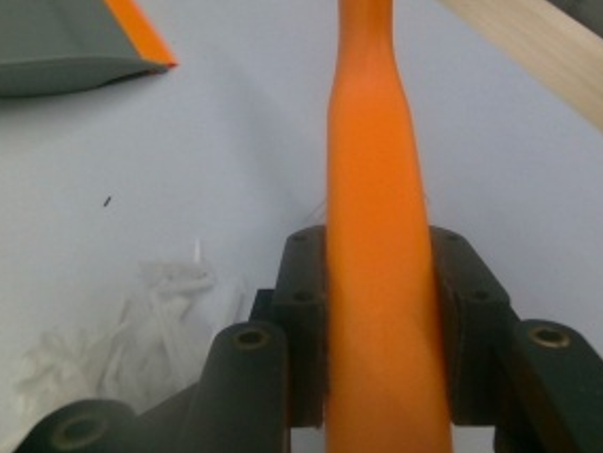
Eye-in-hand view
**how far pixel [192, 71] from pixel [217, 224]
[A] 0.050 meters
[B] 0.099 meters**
[B] 0.099 meters

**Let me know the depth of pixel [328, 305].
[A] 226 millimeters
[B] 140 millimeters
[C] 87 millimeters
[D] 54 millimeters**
[C] 87 millimeters

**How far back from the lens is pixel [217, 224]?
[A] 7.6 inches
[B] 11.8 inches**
[A] 7.6 inches

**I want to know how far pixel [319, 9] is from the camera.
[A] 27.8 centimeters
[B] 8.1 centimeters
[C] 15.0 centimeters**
[A] 27.8 centimeters

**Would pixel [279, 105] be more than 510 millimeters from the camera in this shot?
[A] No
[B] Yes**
[A] No

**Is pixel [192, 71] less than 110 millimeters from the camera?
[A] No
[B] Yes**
[A] No

